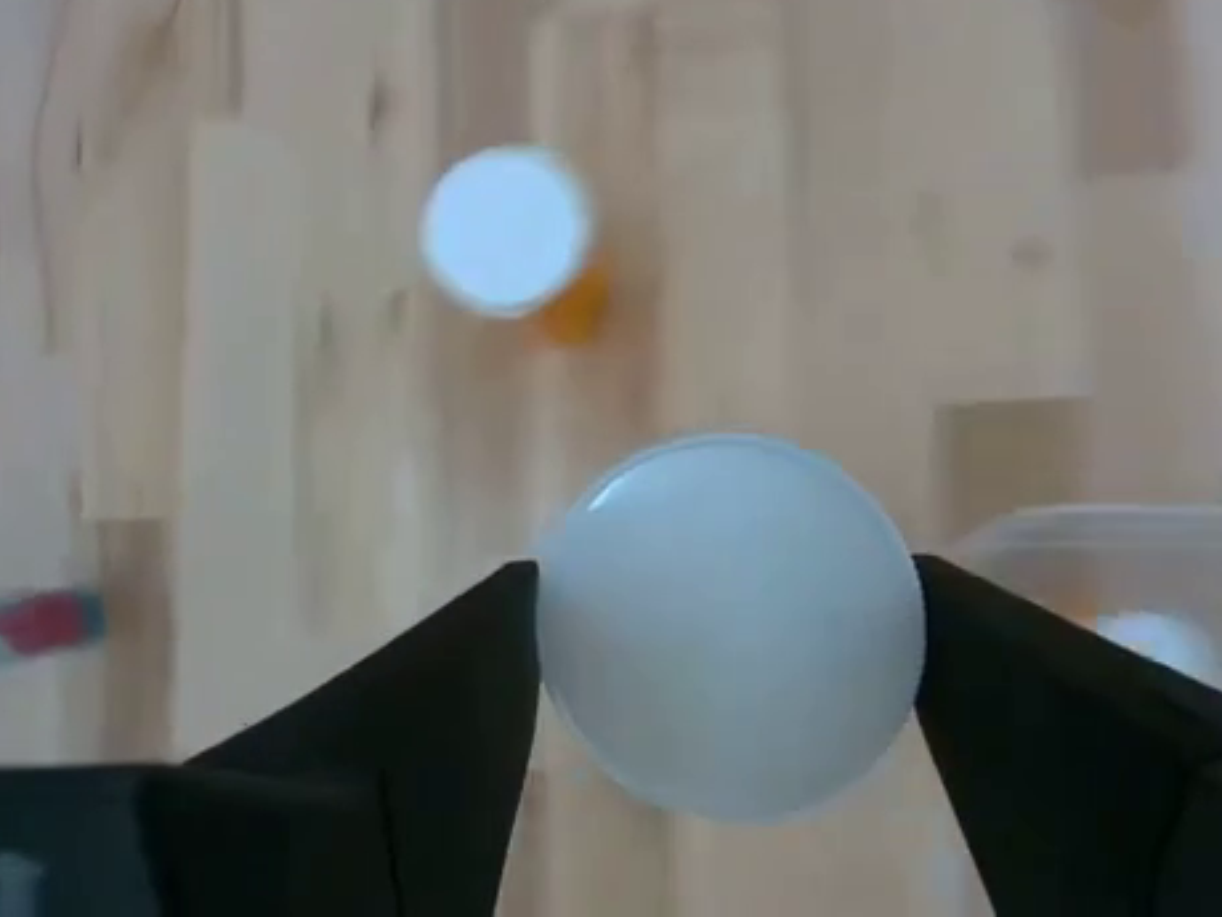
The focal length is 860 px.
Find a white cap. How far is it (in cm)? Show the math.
Location: (508, 213)
Opposite edges: (441, 286), (569, 173)
Apparent size = sqrt((569 - 441)^2 + (286 - 173)^2) = 171 px
Physical size: about 4.6 cm
Distance = focal length * physical size / apparent size = 860 * 4.6 / 171 = 23.1 cm
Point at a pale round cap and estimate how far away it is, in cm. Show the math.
Location: (731, 602)
Opposite edges: (730, 437), (730, 819)
Apparent size = 819 - 437 = 382 px
Physical size: about 4.4 cm
Distance = focal length * physical size / apparent size = 860 * 4.4 / 382 = 9.9 cm
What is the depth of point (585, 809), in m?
0.280
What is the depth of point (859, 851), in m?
0.264
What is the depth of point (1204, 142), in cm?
27.9
